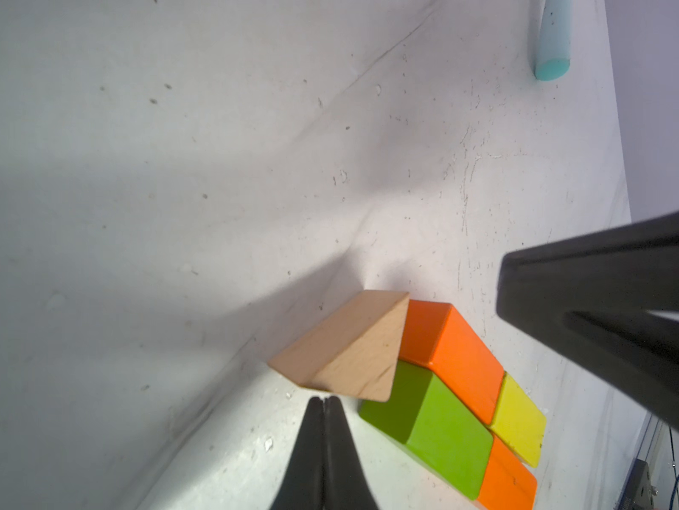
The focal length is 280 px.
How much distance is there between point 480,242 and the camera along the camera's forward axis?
8.20 inches

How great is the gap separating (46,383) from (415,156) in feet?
0.586

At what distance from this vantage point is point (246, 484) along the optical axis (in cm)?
10.5

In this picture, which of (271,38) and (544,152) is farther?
(544,152)

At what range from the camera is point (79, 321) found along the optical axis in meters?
0.079

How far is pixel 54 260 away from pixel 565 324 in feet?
0.462

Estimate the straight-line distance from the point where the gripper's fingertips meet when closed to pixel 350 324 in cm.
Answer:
3.1

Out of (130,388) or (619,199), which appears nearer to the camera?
(130,388)

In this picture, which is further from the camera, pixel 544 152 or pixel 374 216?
pixel 544 152

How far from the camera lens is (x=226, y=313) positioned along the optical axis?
103 mm

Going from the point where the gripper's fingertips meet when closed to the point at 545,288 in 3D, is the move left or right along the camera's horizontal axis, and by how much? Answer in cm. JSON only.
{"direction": "right", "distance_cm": 5.8}

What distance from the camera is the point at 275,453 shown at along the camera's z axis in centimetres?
11.2

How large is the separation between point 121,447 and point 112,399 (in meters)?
0.014

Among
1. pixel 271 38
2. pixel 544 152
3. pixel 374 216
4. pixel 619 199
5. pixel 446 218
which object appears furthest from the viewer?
pixel 619 199

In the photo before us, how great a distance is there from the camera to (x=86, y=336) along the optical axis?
0.262 feet

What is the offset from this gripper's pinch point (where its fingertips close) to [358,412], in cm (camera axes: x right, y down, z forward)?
(1.3, 2.0, 4.2)

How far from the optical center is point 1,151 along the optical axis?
7.0 centimetres

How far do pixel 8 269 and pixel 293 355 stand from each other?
3.34 inches

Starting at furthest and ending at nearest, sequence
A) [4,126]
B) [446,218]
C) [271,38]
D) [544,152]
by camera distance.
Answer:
[544,152], [446,218], [271,38], [4,126]

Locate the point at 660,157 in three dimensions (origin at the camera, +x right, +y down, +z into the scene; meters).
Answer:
(0.525, -0.149, 0.491)

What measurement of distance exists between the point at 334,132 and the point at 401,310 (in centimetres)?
8.2

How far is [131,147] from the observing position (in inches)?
3.44

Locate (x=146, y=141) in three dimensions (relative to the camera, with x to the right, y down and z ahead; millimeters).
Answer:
(-63, -34, 90)

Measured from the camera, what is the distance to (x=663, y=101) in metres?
0.477

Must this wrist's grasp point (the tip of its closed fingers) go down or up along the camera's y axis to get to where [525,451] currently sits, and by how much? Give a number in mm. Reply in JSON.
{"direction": "down", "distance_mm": 56}

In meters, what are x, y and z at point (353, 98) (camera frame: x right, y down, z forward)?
(0.007, -0.073, 0.143)

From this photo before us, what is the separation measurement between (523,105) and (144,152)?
0.301 m
